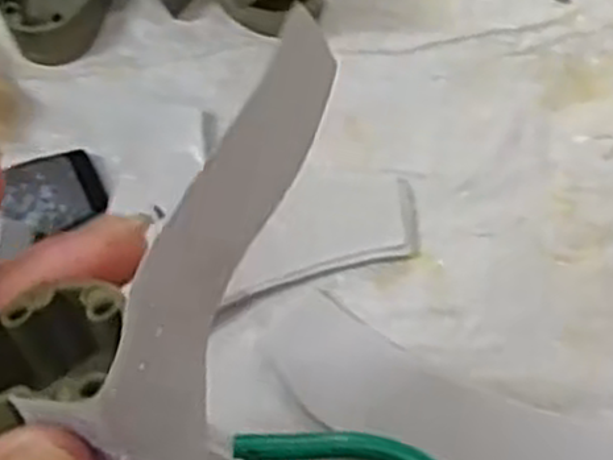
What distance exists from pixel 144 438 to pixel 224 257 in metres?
0.056

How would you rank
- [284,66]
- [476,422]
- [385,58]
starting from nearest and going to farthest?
[284,66] < [476,422] < [385,58]

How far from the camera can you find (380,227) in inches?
16.50

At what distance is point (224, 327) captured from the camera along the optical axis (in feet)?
1.339

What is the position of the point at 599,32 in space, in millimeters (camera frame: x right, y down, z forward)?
(133, -90, 430)

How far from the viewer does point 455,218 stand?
1.380 ft

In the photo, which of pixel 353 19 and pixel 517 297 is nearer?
pixel 517 297

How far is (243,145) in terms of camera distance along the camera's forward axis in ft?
0.803

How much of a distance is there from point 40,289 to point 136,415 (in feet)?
0.143

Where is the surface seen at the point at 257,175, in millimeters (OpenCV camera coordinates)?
(-13, -14, 255)

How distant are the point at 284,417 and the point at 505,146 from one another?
152 mm

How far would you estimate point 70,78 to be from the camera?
45.4 centimetres

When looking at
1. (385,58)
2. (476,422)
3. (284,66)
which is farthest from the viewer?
(385,58)

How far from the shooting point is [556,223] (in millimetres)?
416

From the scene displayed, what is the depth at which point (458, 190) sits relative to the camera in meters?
0.425

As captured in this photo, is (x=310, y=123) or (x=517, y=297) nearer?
(x=310, y=123)

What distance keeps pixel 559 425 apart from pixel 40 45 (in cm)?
28.8

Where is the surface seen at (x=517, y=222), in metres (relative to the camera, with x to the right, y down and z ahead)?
(0.092, -0.004, 0.418)

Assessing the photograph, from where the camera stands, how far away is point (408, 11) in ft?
1.472

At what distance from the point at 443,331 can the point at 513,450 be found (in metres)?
0.054

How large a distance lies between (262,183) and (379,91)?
19.0cm

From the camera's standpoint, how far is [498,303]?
0.406 meters

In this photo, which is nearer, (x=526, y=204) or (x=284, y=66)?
(x=284, y=66)
